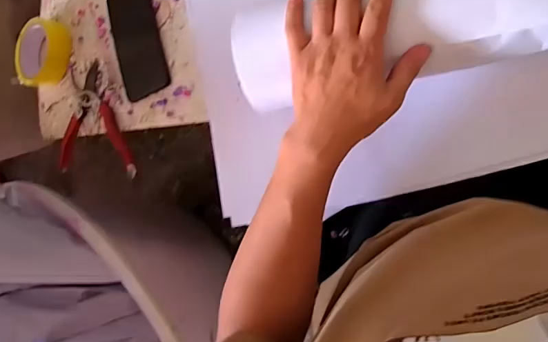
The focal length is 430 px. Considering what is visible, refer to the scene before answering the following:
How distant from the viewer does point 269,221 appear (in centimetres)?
37.9

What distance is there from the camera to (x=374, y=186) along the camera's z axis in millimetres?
484

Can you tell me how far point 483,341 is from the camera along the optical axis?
0.226 metres

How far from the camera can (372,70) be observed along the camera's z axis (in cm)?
34.9

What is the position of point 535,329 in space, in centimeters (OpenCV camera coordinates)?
(15.0, 10.5, 21.3)

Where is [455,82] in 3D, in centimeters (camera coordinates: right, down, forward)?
(20.9, -10.2, 45.2)

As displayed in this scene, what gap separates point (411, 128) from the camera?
1.549ft

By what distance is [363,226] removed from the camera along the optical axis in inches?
18.83

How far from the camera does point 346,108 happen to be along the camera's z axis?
35.2 centimetres

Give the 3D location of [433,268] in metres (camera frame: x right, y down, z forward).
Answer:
(0.125, 0.082, 0.324)

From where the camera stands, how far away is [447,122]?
17.97 inches

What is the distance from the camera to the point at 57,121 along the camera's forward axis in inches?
25.10
